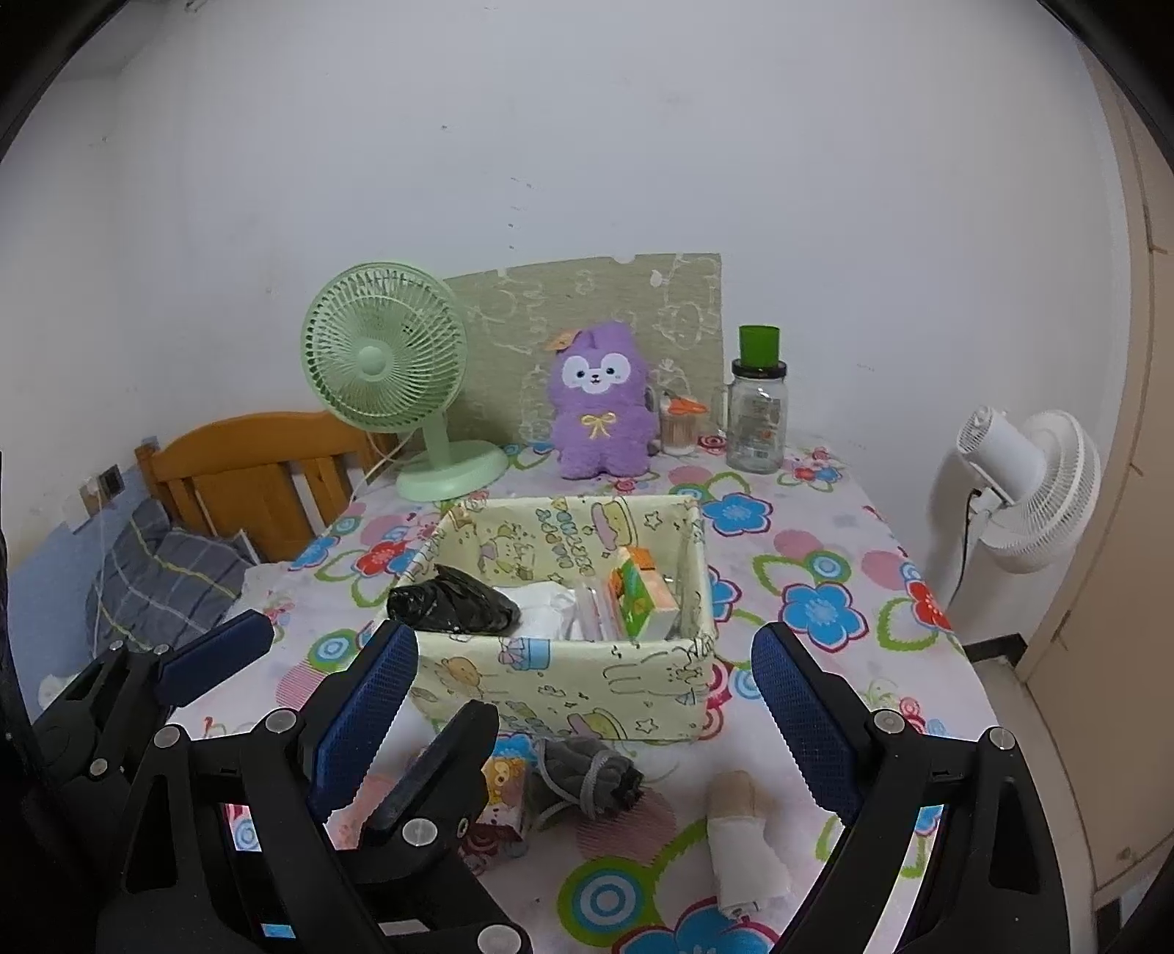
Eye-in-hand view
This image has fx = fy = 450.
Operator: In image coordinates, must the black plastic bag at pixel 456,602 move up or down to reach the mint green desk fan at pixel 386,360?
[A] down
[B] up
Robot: B
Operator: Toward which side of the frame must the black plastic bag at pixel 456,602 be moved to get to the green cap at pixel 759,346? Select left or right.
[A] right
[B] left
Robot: A
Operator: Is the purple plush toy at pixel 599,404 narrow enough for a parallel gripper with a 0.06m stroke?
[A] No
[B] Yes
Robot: A
